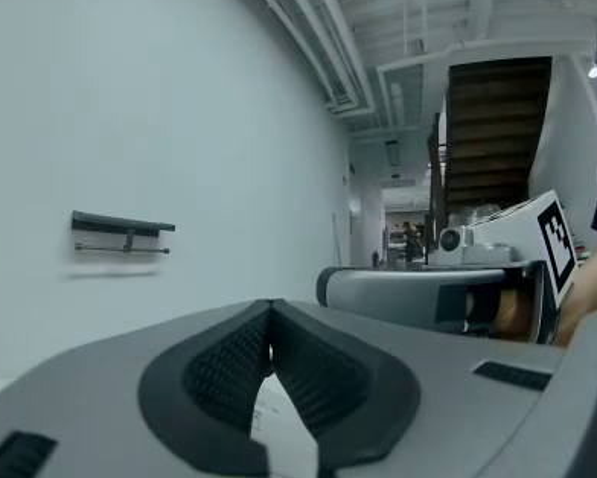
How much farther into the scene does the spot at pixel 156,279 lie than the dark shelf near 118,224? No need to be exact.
My estimate is 0.21 m.
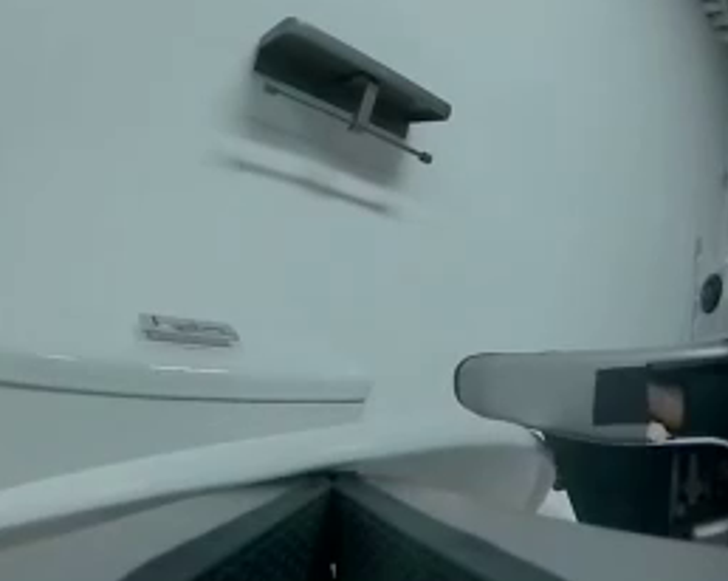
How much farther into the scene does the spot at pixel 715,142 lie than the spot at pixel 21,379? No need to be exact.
My estimate is 1.67 m.
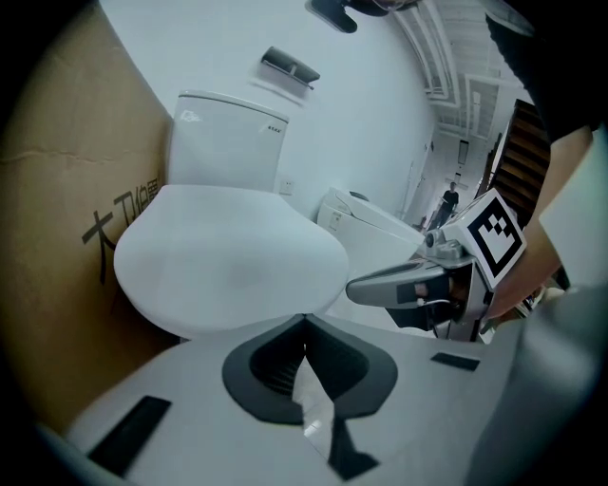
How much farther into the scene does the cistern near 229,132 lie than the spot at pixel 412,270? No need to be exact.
My estimate is 0.21 m.
